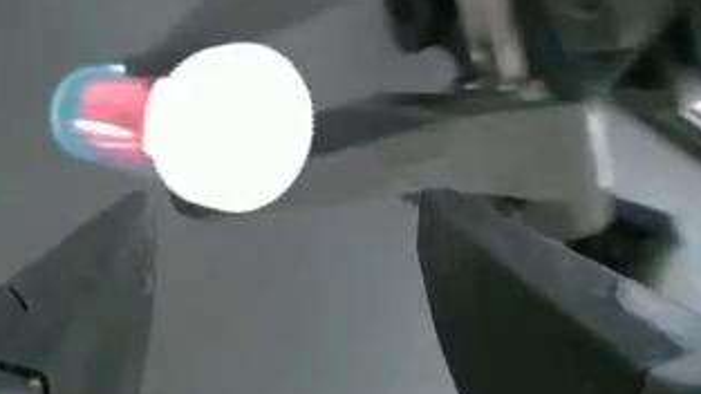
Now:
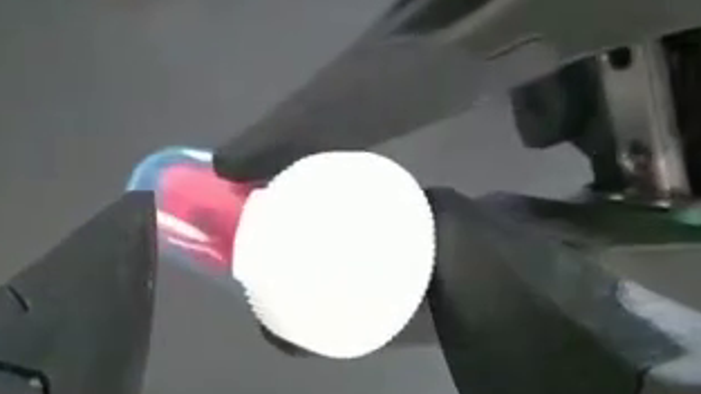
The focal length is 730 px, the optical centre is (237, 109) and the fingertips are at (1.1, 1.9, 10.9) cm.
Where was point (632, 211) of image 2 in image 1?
[484, 96]
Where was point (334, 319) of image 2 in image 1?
[232, 177]
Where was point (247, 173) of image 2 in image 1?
[153, 69]
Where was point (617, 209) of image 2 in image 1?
[472, 95]
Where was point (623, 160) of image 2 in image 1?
[474, 54]
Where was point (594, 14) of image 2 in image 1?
out of view
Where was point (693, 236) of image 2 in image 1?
[524, 106]
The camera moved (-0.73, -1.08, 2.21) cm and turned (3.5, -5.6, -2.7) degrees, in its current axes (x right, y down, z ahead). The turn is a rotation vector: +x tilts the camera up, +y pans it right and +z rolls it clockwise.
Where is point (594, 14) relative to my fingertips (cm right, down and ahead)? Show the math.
Match in image 1: out of view, so can't triangulate
Depth ≈ 10.7 cm
Right of the camera = (x - centre x) · depth / focal length = (594 - 237) · 10.7 / 730 = 5.2 cm
Down from the camera = (y - centre y) · depth / focal length = (14 - 109) · 10.7 / 730 = -1.4 cm
From the fingertips = (right, down, depth) - fingertips = (5.2, -1.4, 10.7) - (1.1, 1.9, 10.9) = (4.1, -3.3, -0.2) cm
Between the fingers? no
